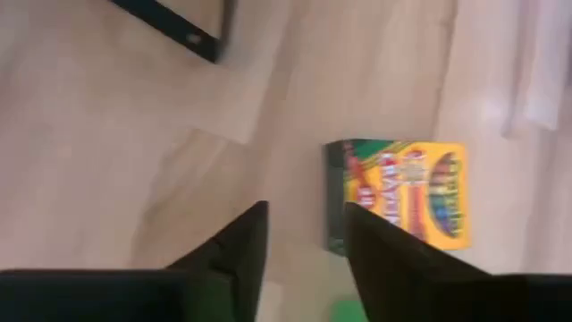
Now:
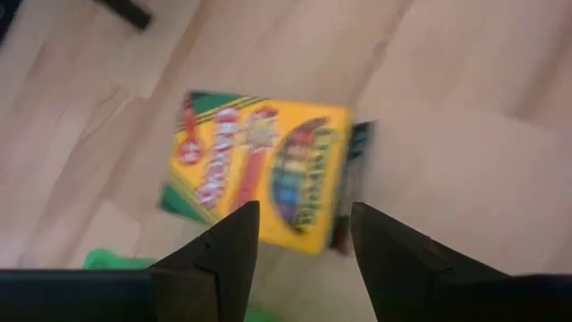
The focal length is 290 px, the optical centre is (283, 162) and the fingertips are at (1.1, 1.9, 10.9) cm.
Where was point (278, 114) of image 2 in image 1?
[423, 153]
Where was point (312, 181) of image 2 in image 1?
[450, 198]
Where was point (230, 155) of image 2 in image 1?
[398, 192]
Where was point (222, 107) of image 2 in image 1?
[380, 153]
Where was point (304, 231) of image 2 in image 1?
[456, 234]
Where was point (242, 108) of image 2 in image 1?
[398, 152]
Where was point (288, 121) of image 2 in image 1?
[430, 158]
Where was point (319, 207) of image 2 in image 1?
[460, 216]
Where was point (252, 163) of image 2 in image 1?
[415, 195]
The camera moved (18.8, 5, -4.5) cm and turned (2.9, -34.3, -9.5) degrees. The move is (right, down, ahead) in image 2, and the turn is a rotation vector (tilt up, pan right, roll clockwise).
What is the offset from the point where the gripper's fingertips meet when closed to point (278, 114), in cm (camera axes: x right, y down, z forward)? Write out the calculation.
In image 1: (423, 153)
Lens distortion: small
With the camera's turn undone = (423, 153) rotated by (-2.9, 34.3, 9.5) degrees = (784, 232)
Disparity in x = 784 - 278 = 506 px
Pixels from centre = 784 - 283 = 501 px
Depth = (focal length * move right - pixels from centre * move ahead) / disparity = (290 * 18.8 - 501 * (-4.5)) / 506 = (5452 - (-2254.5)) / 506 = 7706.5 / 506 = 15.2 cm
Right of the camera = (x - centre x) * depth / focal length = (278 - 283) * 15.2 / 290 = -0.3 cm
Down from the camera = (y - centre y) * depth / focal length = (114 - 162) * 15.2 / 290 = -2.5 cm
Offset = (right, down, depth) - fingertips = (-0.3, -2.5, 15.2) - (1.1, 1.9, 10.9) = (-1.4, -4.4, 4.3) cm
Between the fingers? no
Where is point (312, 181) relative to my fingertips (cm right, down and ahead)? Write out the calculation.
In image 1: (450, 198)
Lens distortion: small
With the camera's turn undone = (450, 198) rotated by (-2.9, 34.3, 9.5) degrees = (865, 335)
Disparity in x = 865 - 312 = 553 px
Pixels from centre = 865 - 283 = 582 px
Depth = (focal length * move right - pixels from centre * move ahead) / disparity = (290 * 18.8 - 582 * (-4.5)) / 553 = (5452 - (-2619)) / 553 = 8071 / 553 = 14.6 cm
Right of the camera = (x - centre x) * depth / focal length = (312 - 283) * 14.6 / 290 = 1.5 cm
Down from the camera = (y - centre y) * depth / focal length = (181 - 162) * 14.6 / 290 = 1.0 cm
Offset = (right, down, depth) - fingertips = (1.5, 1.0, 14.6) - (1.1, 1.9, 10.9) = (0.4, -0.9, 3.7) cm
Between the fingers? no
